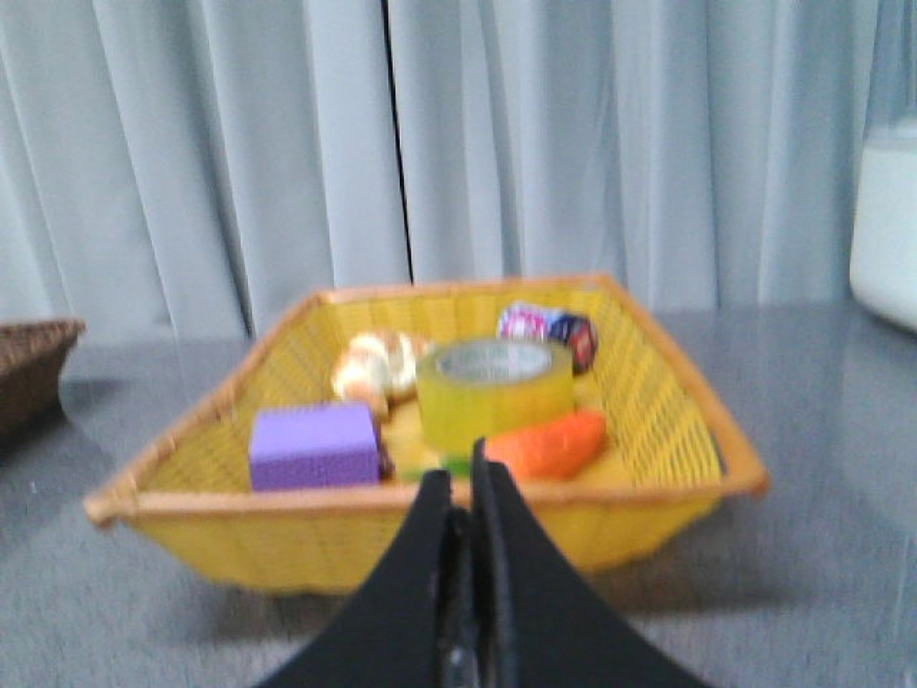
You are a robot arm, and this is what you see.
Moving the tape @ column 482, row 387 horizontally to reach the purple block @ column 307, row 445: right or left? left
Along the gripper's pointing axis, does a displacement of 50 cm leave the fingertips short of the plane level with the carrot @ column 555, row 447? no
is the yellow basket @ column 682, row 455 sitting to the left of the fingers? no
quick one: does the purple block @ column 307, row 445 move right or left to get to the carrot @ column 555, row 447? right
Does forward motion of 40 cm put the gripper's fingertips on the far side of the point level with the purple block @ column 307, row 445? yes
